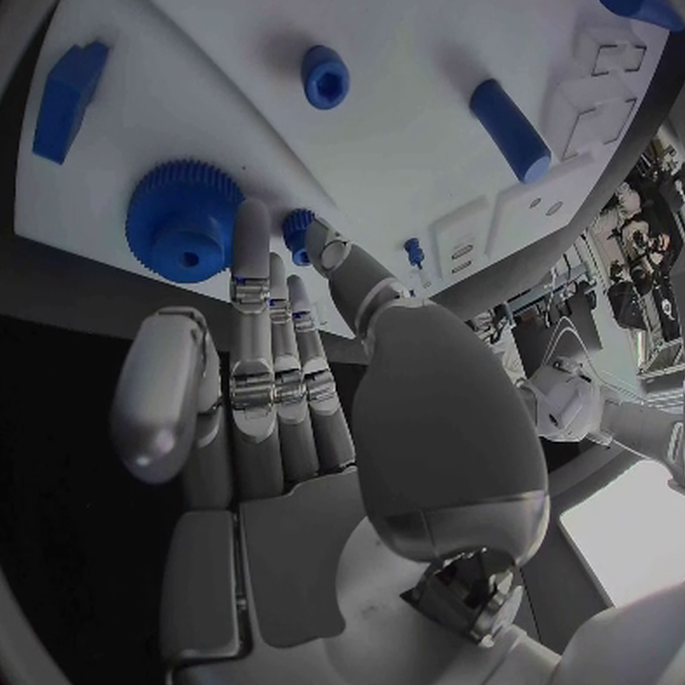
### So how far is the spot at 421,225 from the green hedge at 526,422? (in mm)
no green hedge in view

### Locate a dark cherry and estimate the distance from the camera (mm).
not in the image

### How far off is the spot at 181,259 from whoever took this picture? (in mm)
94

### What's the depth to the spot at 239,157? (in mm)
83

### Which has more distance from the camera: the spot at 491,336 or the blue gear at 179,219?
spot at 491,336

